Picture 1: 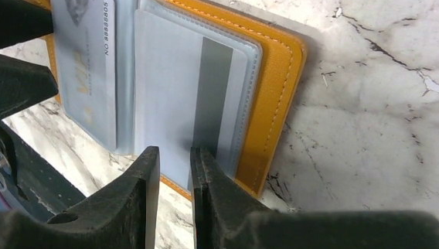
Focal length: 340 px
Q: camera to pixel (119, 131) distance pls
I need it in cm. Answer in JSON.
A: {"value_cm": 17.4}
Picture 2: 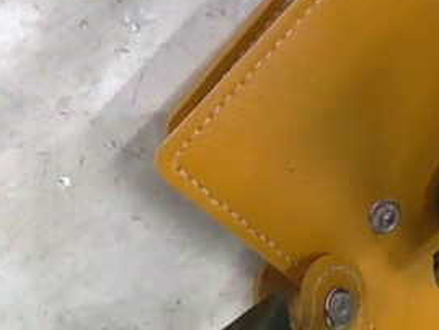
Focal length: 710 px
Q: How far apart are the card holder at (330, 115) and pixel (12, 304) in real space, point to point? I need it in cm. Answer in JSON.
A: {"value_cm": 7.8}
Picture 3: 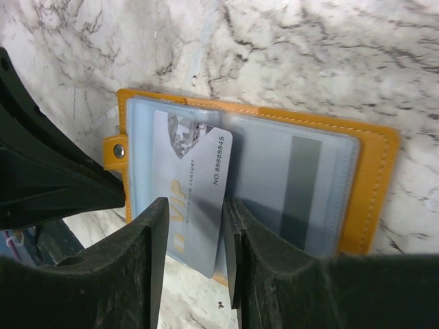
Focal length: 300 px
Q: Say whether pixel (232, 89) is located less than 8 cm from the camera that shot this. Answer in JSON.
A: {"value": false}
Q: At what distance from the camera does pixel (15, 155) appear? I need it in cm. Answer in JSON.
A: {"value_cm": 16.1}
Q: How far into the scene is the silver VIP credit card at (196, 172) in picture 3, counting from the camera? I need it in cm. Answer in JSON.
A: {"value_cm": 15.7}
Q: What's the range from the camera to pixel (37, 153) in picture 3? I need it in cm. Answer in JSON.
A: {"value_cm": 16.5}
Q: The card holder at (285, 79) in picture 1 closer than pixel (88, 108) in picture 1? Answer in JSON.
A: {"value": true}
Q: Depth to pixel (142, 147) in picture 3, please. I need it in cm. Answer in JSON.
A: {"value_cm": 17.9}
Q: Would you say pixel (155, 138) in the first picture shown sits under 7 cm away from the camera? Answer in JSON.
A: {"value": false}
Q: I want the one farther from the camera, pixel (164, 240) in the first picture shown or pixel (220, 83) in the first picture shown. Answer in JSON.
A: {"value": "pixel (164, 240) in the first picture shown"}
